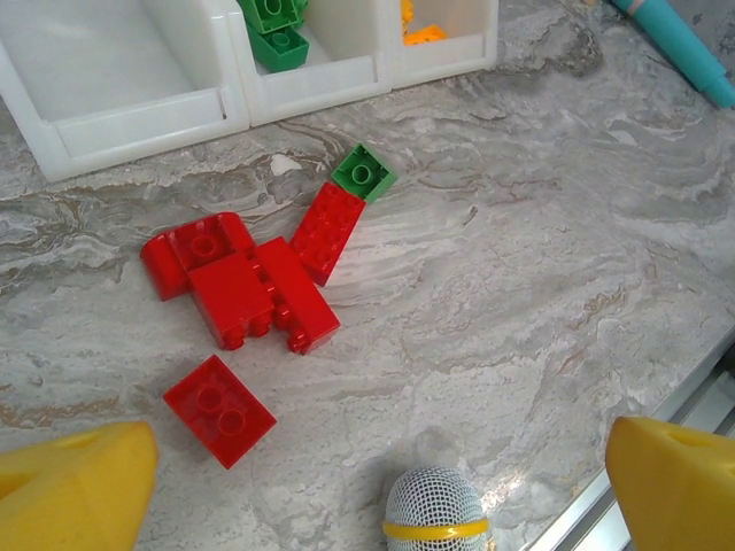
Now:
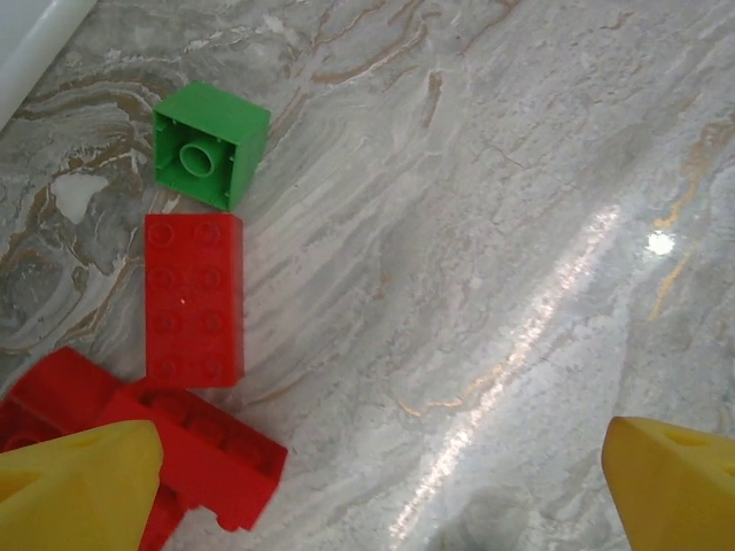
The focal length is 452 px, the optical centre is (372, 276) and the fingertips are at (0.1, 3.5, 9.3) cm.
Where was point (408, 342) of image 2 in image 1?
[420, 317]
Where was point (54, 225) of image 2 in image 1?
[264, 170]
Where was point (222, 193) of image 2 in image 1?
[361, 195]
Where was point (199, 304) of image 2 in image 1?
[332, 228]
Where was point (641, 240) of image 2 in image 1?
[558, 330]
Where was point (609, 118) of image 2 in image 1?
[552, 266]
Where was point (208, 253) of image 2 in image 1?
[348, 211]
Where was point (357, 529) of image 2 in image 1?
[348, 412]
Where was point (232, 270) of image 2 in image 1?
[354, 225]
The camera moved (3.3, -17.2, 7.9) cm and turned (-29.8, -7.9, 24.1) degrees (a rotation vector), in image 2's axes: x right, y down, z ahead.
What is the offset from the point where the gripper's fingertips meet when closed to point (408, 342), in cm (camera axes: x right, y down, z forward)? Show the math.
Same point in image 1: (420, 317)
Lens distortion: small
Without the rotation = (420, 317) rotated by (29.8, 7.9, -24.1) degrees = (453, 31)
Shift in y = 31 - 342 = -311 px
Pixels from centre = 31 - 276 = -245 px
Depth = (focal length * move down - pixels from centre * move ahead) / shift = (452 * (-17.2) - (-245) * 7.9) / (-311) = (-7774.4 - (-1935.5)) / (-311) = -5838.9 / (-311) = 18.8 cm
Right of the camera = (x - centre x) * depth / focal length = (408 - 372) * 18.8 / 452 = 1.5 cm
Down from the camera = (y - centre y) * depth / focal length = (342 - 276) * 18.8 / 452 = 2.7 cm
Offset = (right, down, depth) - fingertips = (1.5, 2.7, 18.8) - (0.1, 3.5, 9.3) = (1.4, -0.8, 9.5) cm
Would closing now pinch that exact spot? no
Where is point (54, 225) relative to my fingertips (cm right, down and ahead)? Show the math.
Same point in image 1: (264, 170)
Lens distortion: small
Without the rotation = (264, 170) rotated by (29.8, 7.9, -24.1) degrees = (208, -63)
Shift in y = -63 - 225 = -288 px
Pixels from centre = -63 - 276 = -339 px
Depth = (focal length * move down - pixels from centre * move ahead) / shift = (452 * (-17.2) - (-339) * 7.9) / (-288) = (-7774.4 - (-2678.1)) / (-288) = -5096.3 / (-288) = 17.7 cm
Right of the camera ~ -12.7 cm
Down from the camera ~ -2.0 cm
Offset = (right, down, depth) - fingertips = (-12.7, -2.0, 17.7) - (0.1, 3.5, 9.3) = (-12.8, -5.5, 8.4) cm
Would closing now pinch that exact spot? no
